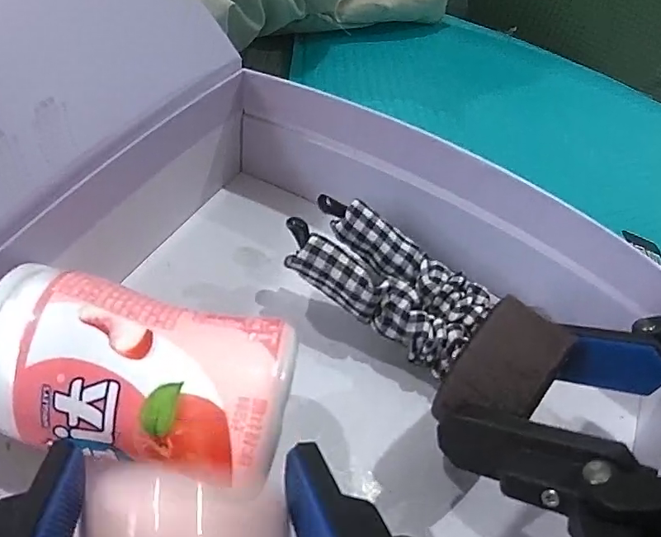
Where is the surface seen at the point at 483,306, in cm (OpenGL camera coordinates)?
(5.4, -1.2, -17.3)

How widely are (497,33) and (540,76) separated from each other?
8.9cm

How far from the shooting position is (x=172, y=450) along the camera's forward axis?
0.367 ft

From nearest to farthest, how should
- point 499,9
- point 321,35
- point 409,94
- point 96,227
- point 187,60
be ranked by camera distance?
point 96,227 < point 187,60 < point 409,94 < point 321,35 < point 499,9

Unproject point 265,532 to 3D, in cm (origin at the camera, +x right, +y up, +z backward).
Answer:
(-1.1, -5.6, -9.7)

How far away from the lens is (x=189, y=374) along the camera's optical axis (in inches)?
4.47

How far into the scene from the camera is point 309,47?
0.36m

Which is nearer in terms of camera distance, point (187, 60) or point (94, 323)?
point (94, 323)

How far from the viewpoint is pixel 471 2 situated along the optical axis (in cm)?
49.1

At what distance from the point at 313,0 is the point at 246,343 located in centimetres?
26.8

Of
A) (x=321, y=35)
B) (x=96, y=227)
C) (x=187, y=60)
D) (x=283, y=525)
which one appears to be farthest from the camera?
(x=321, y=35)

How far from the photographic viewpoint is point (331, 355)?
0.18m

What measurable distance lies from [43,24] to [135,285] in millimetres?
105

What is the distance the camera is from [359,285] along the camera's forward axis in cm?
17.9

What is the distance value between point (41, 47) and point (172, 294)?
0.339 ft

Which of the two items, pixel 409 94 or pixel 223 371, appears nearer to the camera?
pixel 223 371

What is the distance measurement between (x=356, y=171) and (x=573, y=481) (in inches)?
5.82

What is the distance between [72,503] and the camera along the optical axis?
0.09 meters

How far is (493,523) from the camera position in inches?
5.95

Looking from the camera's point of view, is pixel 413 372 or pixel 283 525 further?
pixel 413 372

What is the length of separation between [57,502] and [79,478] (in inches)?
0.53

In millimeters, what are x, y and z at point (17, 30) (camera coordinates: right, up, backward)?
(-92, 80, -126)

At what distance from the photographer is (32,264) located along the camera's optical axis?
12.4 cm
